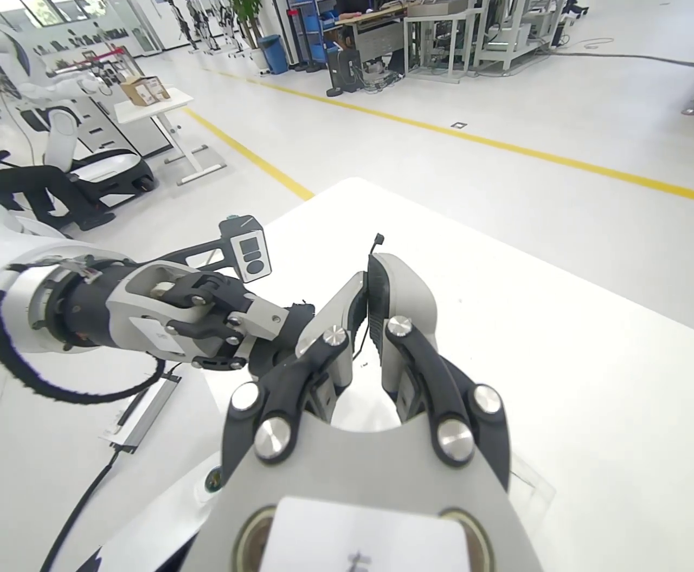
**Question:** Camera distance of the spot at [90, 88] in metres? Answer in JSON.
**Answer:** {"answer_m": 1.85}

**Question:** Say the depth of the spot at [585, 169]. Use metres. Answer in JSON.
**Answer:** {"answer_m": 1.70}

**Question:** camera to the spot at [483, 79] distance pls
Use metres. Answer in JSON.
**Answer:** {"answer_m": 3.09}

**Question:** Work out how far the spot at [599, 385] is from the camera's viewpoint. Use metres. Answer in JSON.
**Answer:** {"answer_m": 0.33}

**Question:** what is distance of the spot at [474, 122] to the camera
Use metres. Answer in JSON.
**Answer:** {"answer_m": 2.41}

**Question:** At what distance from the camera does the spot at [426, 111] appear in metres? Answer in JSON.
**Answer:** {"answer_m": 2.76}

**Question:** Between the spot at [90, 88] and the spot at [599, 385], how far is it in metres? Answer in JSON.
**Answer:** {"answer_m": 3.28}

